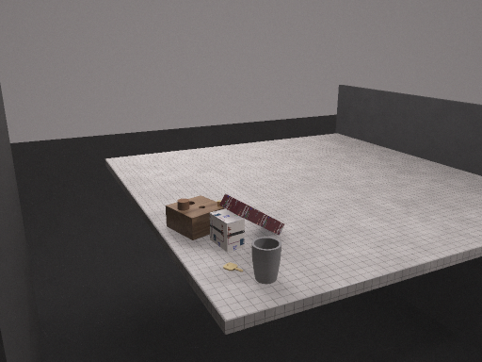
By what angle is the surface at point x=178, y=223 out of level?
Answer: 90°.
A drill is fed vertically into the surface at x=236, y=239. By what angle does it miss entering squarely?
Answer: 90°.
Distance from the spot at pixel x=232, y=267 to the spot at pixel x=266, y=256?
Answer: 11.1 centimeters.
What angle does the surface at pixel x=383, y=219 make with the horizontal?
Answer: 0°.
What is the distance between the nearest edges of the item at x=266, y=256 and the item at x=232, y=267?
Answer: 3.0 centimeters.
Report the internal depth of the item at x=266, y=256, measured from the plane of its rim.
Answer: 7.3 centimeters.
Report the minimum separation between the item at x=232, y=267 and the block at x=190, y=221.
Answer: 14.5 centimeters.
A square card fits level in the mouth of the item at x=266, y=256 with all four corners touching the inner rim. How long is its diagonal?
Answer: 4.9 centimeters.
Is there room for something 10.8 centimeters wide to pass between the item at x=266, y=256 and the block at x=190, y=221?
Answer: Yes.
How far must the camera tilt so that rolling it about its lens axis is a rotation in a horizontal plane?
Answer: 72°.
